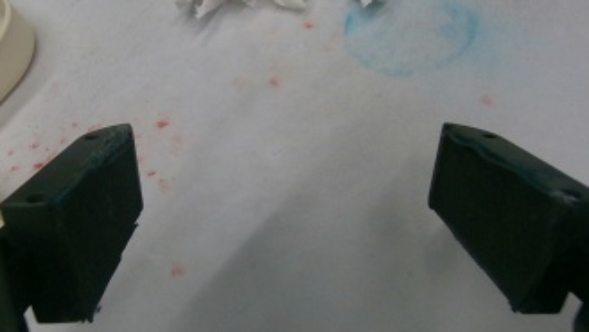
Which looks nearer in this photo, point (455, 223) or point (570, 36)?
point (455, 223)

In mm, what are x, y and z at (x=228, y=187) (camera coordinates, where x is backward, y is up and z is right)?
(-130, -7, -22)

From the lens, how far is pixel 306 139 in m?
0.133

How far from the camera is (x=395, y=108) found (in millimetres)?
131

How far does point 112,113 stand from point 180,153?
0.041 metres

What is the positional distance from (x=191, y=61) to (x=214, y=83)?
0.058ft

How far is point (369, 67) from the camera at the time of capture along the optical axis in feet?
0.463

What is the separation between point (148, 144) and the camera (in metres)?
0.145

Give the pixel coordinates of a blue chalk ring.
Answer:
(413, 29)

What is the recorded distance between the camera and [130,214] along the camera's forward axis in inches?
3.79

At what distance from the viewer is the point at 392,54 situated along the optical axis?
0.464 ft

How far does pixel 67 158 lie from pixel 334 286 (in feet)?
0.248

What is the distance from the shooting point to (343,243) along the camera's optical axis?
0.115 metres

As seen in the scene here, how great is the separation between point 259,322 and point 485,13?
12.8 cm

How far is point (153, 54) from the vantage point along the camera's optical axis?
0.167 metres

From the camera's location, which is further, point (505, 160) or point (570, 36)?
point (570, 36)

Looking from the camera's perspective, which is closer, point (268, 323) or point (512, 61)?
point (268, 323)

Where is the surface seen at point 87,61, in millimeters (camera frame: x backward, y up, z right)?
(-174, 48, -96)
